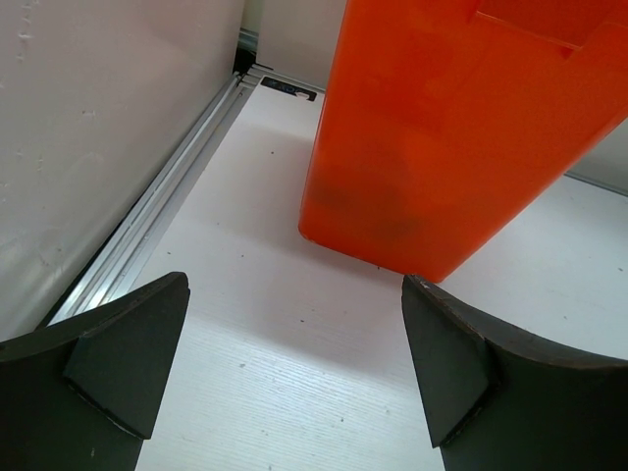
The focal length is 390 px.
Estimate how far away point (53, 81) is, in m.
0.324
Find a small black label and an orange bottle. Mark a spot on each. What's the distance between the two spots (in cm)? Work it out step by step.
Small black label: at (269, 82), depth ~ 75.6 cm
Orange bottle: at (463, 103), depth ~ 32.7 cm
Difference in the image plane ~ 28.2 cm
Depth difference = 75.6 - 32.7 = 42.9 cm
Straight-line distance = sqrt(difference in the image plane**2 + depth difference**2) = sqrt(28.2**2 + 42.9**2) = 51.3 cm
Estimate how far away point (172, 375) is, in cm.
40.4
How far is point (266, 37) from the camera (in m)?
0.760
